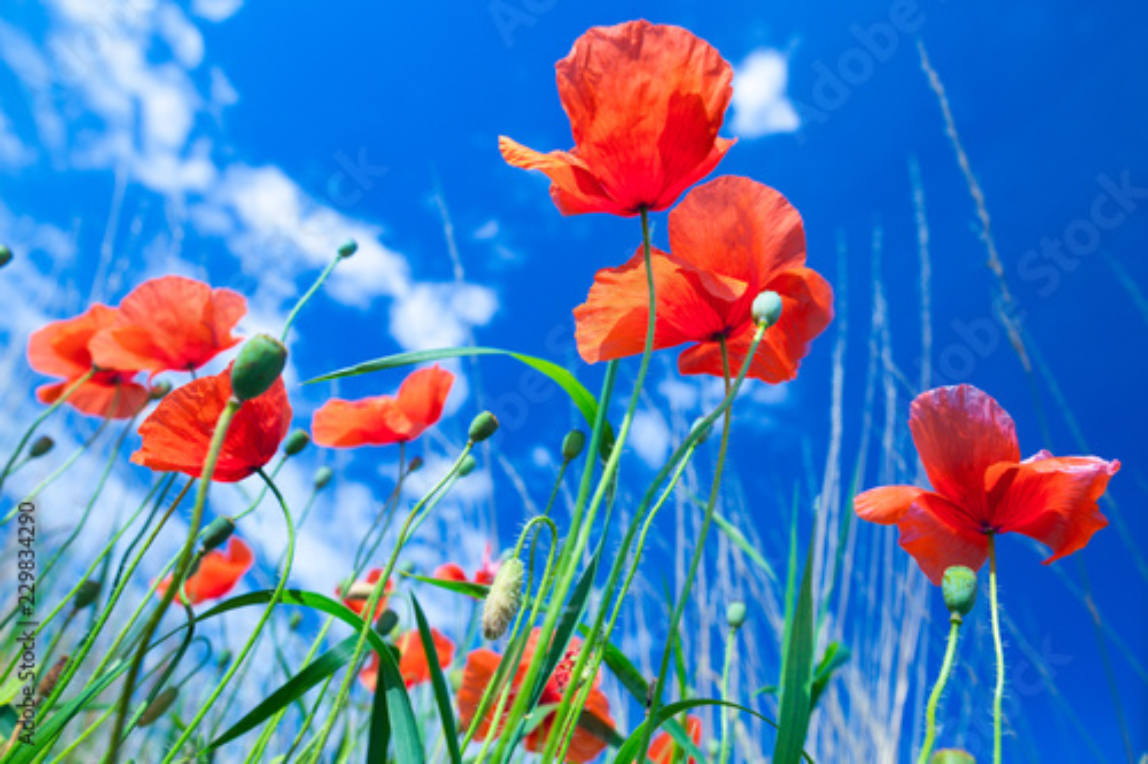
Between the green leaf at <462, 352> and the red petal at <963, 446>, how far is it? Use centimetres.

~14.3 centimeters

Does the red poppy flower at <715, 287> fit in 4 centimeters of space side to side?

no

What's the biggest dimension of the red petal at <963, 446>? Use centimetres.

Estimated 4.1 centimeters.

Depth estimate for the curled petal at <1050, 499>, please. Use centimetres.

Approximately 28.0 centimeters.

